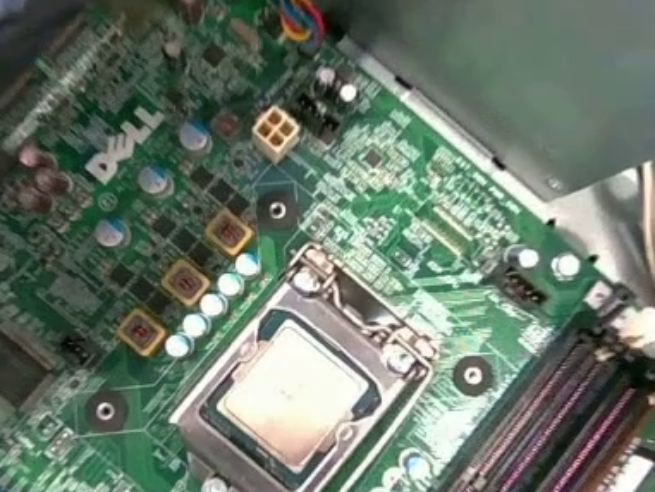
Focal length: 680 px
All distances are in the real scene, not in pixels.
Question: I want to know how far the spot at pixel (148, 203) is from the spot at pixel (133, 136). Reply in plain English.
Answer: About 2.0 cm apart.

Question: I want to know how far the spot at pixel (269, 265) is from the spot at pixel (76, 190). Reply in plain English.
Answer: About 6.0 cm apart.

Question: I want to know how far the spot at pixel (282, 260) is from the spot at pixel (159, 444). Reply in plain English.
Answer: About 6.4 cm apart.

